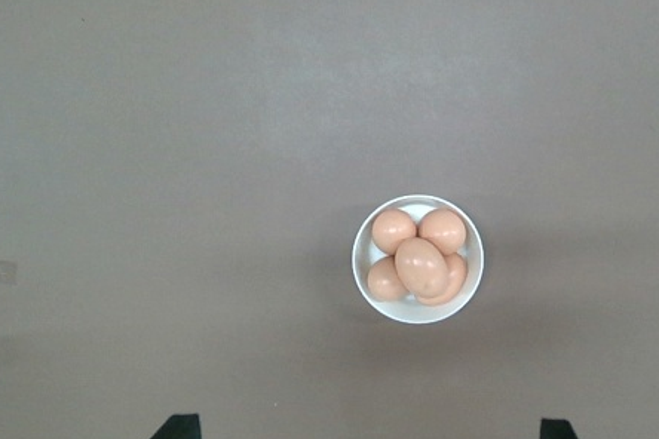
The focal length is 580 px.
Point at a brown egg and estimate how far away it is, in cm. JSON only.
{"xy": [420, 264], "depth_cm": 49.6}
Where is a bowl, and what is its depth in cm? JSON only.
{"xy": [407, 309], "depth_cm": 53.7}
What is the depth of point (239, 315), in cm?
57.6
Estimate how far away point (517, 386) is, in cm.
58.6
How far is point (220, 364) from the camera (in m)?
0.581
